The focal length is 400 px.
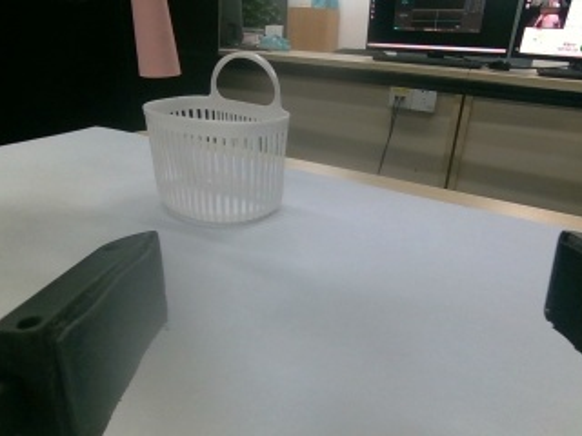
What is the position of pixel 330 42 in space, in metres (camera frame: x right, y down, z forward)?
(0.262, -1.149, 2.566)

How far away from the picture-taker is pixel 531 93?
4.116 feet

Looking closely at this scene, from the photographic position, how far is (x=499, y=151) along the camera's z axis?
1.377m

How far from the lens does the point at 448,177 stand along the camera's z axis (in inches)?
58.47

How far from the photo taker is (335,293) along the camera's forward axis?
270 mm

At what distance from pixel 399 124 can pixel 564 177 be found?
1.994 ft

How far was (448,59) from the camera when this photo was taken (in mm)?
1606

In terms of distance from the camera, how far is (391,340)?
0.747 feet

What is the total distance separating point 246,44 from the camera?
2157 millimetres

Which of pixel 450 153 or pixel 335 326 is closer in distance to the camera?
pixel 335 326

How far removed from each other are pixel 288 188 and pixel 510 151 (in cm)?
122.5

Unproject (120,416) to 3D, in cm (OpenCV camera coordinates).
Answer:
(-7.7, 9.1, 18.5)

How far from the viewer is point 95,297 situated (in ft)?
0.218

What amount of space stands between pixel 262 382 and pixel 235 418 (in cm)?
2.4

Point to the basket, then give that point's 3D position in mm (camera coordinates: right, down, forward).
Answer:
(217, 164), at (-59, -44, 331)

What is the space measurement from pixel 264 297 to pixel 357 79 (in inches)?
54.87

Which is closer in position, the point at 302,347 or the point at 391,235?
the point at 302,347

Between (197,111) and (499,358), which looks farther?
(197,111)
